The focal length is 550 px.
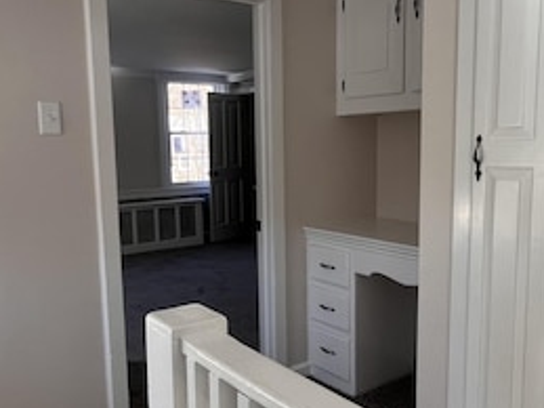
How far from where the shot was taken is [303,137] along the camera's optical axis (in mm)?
2951

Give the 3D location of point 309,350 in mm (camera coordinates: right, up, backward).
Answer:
(221, -816, -3048)

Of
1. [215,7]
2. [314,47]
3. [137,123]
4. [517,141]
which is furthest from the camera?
[137,123]

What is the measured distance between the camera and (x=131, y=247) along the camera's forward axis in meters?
6.50

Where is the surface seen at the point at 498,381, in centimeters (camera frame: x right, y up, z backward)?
(76, -59, -178)

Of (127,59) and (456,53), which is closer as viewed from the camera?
(456,53)

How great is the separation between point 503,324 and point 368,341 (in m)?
1.17

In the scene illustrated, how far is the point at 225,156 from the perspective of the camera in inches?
272

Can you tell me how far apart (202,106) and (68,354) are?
5.37m

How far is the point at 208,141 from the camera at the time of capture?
6.90 metres

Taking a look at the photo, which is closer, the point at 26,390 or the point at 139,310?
the point at 26,390

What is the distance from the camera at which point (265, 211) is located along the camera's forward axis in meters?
2.86

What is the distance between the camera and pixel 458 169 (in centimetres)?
185

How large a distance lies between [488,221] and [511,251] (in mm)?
122

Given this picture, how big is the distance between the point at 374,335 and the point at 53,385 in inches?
61.3

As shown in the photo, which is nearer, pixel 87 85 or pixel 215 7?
pixel 87 85

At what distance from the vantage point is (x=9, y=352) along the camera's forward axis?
2222mm

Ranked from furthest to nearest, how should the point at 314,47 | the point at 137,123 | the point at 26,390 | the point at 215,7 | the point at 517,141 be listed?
the point at 137,123 > the point at 215,7 > the point at 314,47 > the point at 26,390 > the point at 517,141

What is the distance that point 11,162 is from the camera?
2178mm

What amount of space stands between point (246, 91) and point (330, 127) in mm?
4390

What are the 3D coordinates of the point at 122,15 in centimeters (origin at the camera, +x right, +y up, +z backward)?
(-107, 137, -413)

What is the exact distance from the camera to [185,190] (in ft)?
23.5

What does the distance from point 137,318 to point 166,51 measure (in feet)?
9.06
